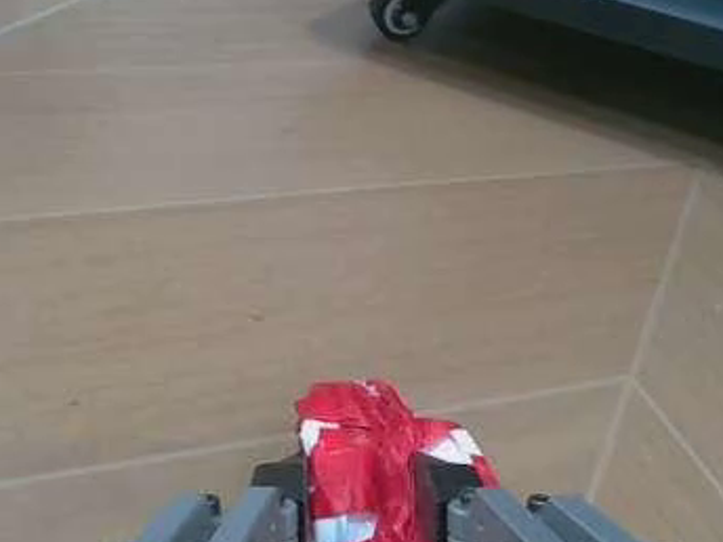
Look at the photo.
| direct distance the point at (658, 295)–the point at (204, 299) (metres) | 0.19 |
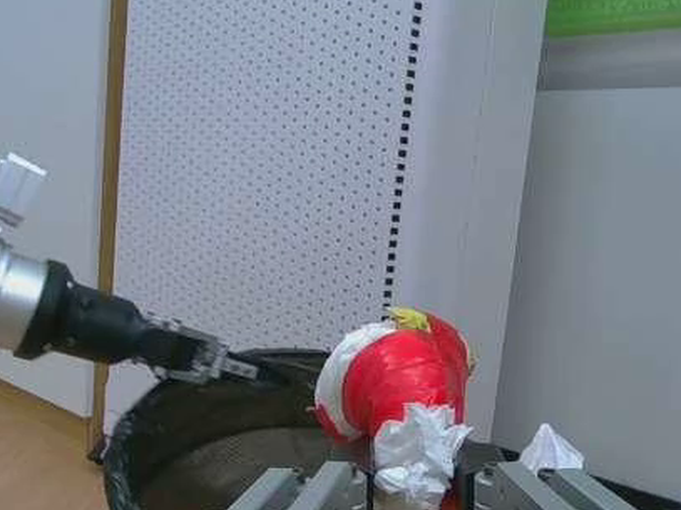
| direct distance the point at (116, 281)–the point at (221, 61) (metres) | 0.39 |
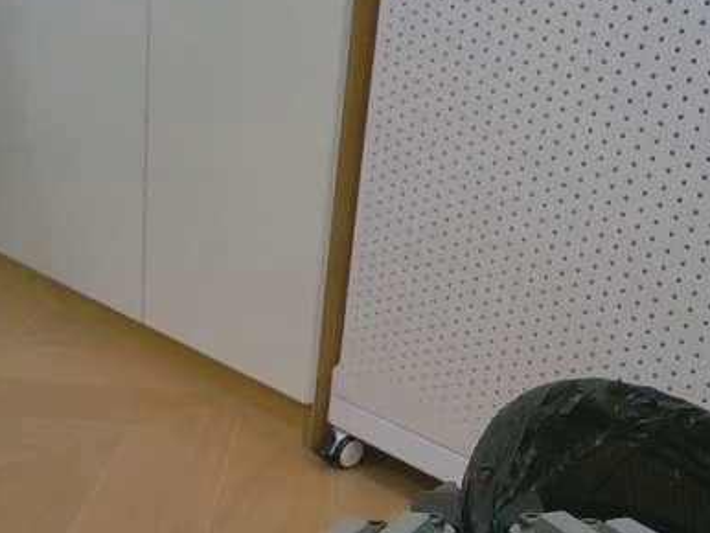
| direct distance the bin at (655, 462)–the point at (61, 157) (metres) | 1.29 |
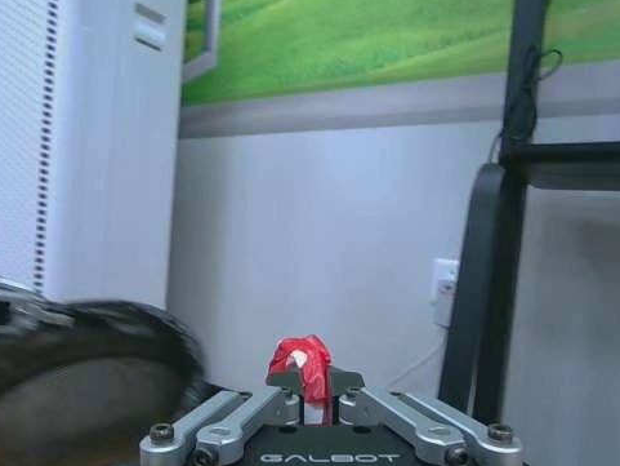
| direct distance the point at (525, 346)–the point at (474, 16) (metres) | 0.60 |
